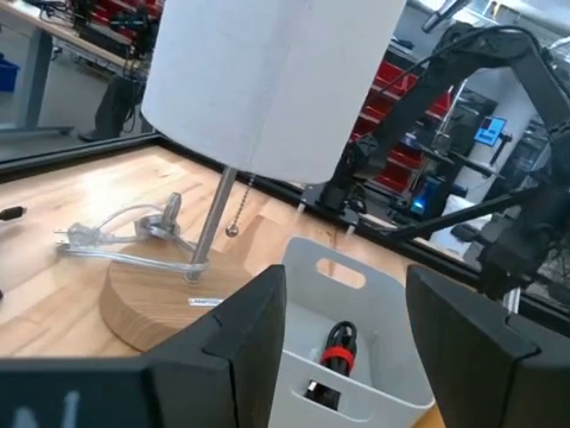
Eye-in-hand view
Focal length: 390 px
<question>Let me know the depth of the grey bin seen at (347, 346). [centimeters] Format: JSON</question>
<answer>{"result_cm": 37.1}</answer>
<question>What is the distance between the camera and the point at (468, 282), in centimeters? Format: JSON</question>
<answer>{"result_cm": 82.3}</answer>
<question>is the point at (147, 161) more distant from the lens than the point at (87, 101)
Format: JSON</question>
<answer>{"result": false}</answer>
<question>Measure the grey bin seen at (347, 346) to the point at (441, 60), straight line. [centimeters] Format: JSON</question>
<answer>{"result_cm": 48.4}</answer>
